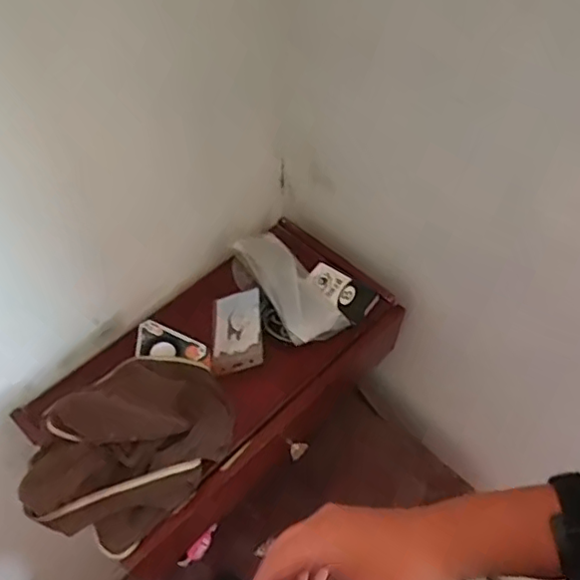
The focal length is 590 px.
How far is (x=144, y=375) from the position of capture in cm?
61.6

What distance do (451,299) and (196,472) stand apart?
1.307 feet

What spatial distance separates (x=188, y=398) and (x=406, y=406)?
0.417 m

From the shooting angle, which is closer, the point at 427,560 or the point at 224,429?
the point at 427,560

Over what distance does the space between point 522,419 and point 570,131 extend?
44.7 centimetres

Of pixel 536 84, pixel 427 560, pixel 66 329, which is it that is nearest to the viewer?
pixel 427 560

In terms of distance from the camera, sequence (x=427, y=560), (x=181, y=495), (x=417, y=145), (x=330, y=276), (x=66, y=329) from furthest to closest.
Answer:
(x=66, y=329), (x=330, y=276), (x=417, y=145), (x=181, y=495), (x=427, y=560)

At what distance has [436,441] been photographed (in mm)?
905

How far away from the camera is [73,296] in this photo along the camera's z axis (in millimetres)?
976

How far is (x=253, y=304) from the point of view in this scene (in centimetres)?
71.4

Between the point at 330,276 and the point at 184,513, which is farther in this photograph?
the point at 330,276

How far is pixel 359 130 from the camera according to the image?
2.199 feet

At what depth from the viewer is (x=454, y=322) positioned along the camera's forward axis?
0.798 meters

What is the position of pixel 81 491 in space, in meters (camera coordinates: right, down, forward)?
(-0.199, 0.192, 0.565)

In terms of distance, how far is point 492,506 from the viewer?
0.374 metres

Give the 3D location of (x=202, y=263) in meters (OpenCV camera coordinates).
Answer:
(-0.141, -0.043, 0.958)

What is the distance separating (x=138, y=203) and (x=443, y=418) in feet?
1.848

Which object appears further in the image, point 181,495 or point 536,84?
point 181,495

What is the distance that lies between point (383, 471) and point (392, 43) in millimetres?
627

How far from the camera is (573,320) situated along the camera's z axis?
67.2cm

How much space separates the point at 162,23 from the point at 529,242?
51.1 cm

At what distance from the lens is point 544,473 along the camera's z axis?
81.8 cm

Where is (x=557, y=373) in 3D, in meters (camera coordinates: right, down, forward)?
(0.331, 0.103, 0.734)
